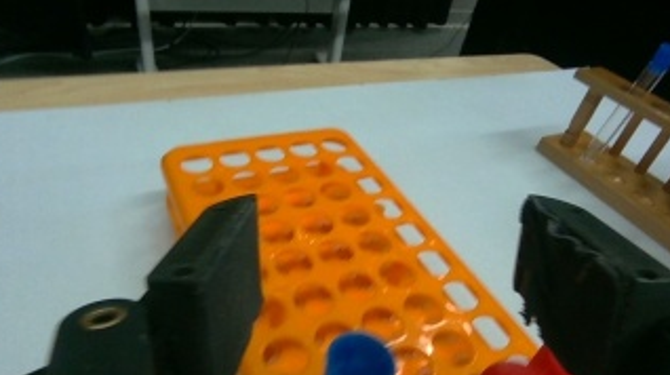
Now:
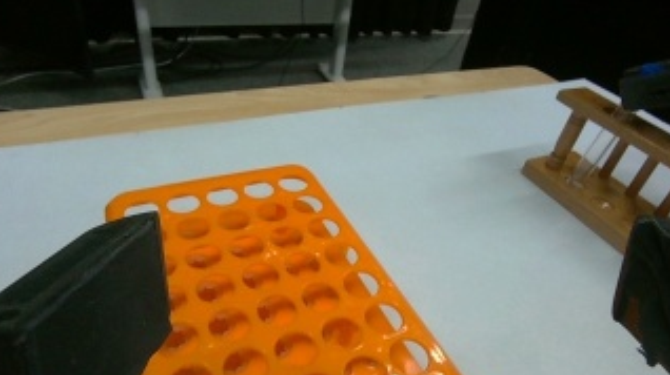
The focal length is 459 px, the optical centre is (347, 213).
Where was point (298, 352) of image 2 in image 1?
[359, 289]
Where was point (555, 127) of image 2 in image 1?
[569, 106]
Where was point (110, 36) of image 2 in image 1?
[106, 20]
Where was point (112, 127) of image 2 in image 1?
[141, 96]
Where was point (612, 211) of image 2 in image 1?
[623, 185]
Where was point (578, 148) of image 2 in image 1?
[591, 127]
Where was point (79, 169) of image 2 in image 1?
[117, 132]
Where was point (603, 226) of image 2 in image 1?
[616, 198]
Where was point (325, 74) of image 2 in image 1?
[323, 64]
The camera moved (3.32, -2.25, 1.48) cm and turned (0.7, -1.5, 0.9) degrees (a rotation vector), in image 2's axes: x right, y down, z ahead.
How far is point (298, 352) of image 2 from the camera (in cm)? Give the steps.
In image 1: (359, 289)
Lens distortion: small
Without the rotation = (359, 289) rotated by (-0.7, 1.5, -0.9) degrees = (372, 295)
Disparity in x = 372 - 298 = 74 px
Pixels from centre = 372 - 347 = 25 px
Depth = (focal length · move right - pixels from centre · move ahead) / disparity = (459 · 3.32 - 25 · 1.48) / 74 = (1523.88 - 37) / 74 = 1486.88 / 74 = 20.1 cm
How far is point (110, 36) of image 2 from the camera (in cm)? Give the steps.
In image 1: (106, 20)
Lens distortion: small
Without the rotation = (106, 20) rotated by (-0.7, 1.5, -0.9) degrees = (119, 33)
Disparity in x = 119 - 110 = 9 px, too small to triangulate
Depth by eye ≈ 192.6 cm
